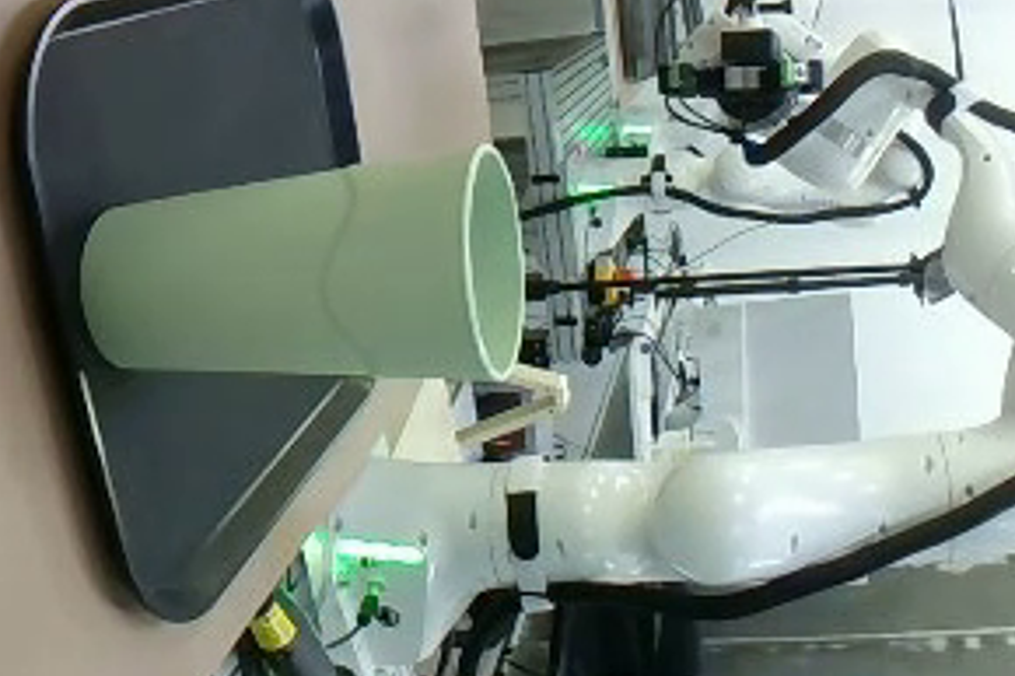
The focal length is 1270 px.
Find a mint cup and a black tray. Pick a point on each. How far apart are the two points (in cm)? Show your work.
Mint cup: pixel (376, 271), depth ≈ 41.9 cm
Black tray: pixel (173, 85), depth ≈ 56.5 cm
Gap in the image plane ≈ 15.0 cm
Depth gap = 56.5 − 41.9 = 14.6 cm
Distance = √(gap in the image plane² + depth gap²) = √(15.0² + 14.6²) = 20.9 cm
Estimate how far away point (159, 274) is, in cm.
44.9
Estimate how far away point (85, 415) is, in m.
0.466
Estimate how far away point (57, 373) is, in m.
0.461
